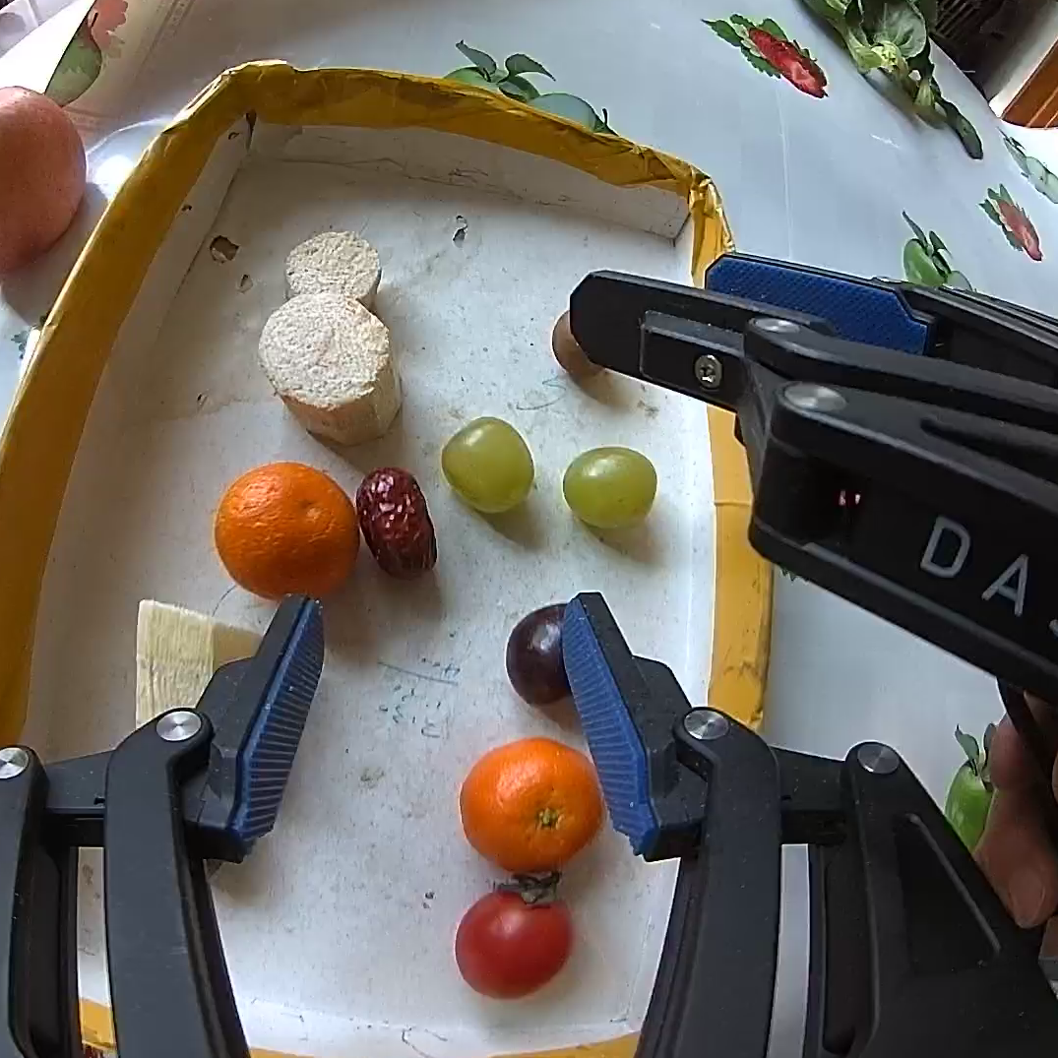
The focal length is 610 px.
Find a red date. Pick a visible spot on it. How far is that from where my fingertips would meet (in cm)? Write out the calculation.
Where the fingertips would meet: at (439, 610), depth ≈ 13.1 cm
Red date: at (394, 521), depth ≈ 15.2 cm
Forward = object depth − fingertip depth = 15.2 − 13.1 = 2.1 cm
Right of the fingertips ≈ -1.2 cm
Down from the fingertips ≈ -1.7 cm
Straight-line distance = √(forward² + right² + down²) = √(2.1² + (-1.2)² + (-1.7)²) = 3.0 cm
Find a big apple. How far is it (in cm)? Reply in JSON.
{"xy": [4, 176], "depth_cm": 15.6}
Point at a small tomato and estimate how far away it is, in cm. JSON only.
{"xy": [513, 941], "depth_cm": 10.7}
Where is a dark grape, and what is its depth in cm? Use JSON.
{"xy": [535, 653], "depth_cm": 14.2}
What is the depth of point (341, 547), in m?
0.147
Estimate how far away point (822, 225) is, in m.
0.236
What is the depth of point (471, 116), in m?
0.196
